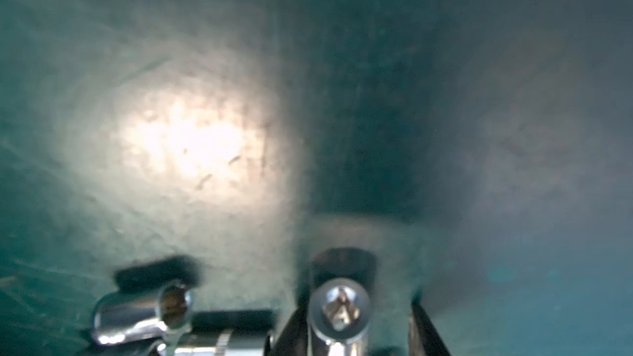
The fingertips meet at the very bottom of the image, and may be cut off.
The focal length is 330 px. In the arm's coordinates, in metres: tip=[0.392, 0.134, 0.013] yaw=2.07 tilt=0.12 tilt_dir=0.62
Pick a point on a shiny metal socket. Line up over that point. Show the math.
Shiny metal socket: at (340, 302)
Going straight down, the gripper lands at: (352, 340)
Gap right in the image ≈ -0.003 m
Gap up in the image ≈ 0.021 m
Image right, in the arm's axes = (cos(yaw), sin(yaw)) = (cos(2.07), sin(2.07)) = (-0.479, 0.878)
Image up, in the arm's axes = (-sin(yaw), cos(yaw)) = (-0.878, -0.479)
Move = gap right * image right + gap up * image up = -0.003 * (-0.479, 0.878) + 0.021 * (-0.878, -0.479) = (-0.017, -0.013) m
Goal = tip + move = (0.392, 0.134) + (-0.017, -0.013) = (0.375, 0.121) m
Length of the move = sqrt((-0.017)^2 + (-0.013)^2) = 0.021 m
Lined up before the move (within 0.02 m)? 0.021 >= 0.02, so no
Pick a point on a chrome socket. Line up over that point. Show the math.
Chrome socket: at (150, 315)
Going straight down, the gripper lands at: (352, 340)
Gap right in the image ≈ -0.047 m
Gap up in the image ≈ 0.024 m
Image right, in the arm's axes = (cos(yaw), sin(yaw)) = (cos(2.07), sin(2.07)) = (-0.479, 0.878)
Image up, in the arm's axes = (-sin(yaw), cos(yaw)) = (-0.878, -0.479)
Move = gap right * image right + gap up * image up = -0.047 * (-0.479, 0.878) + 0.024 * (-0.878, -0.479) = (0.001, -0.053) m
Goal = tip + move = (0.392, 0.134) + (0.001, -0.053) = (0.393, 0.081) m
Length of the move = sqrt(0.001^2 + (-0.053)^2) = 0.053 m
Lined up before the move (within 0.02 m)? 0.053 >= 0.02, so no
